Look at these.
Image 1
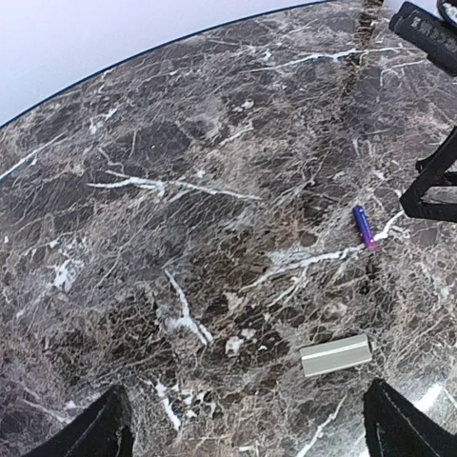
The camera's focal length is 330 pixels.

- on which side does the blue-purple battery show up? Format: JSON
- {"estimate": "right"}
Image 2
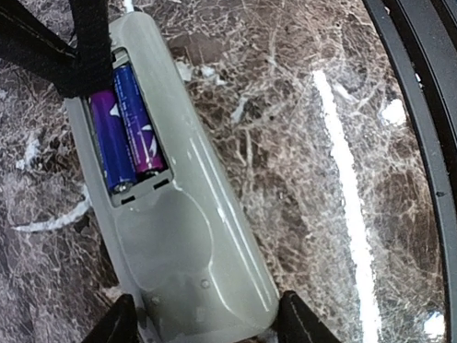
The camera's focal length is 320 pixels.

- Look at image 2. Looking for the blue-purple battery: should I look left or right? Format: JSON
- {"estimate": "left"}
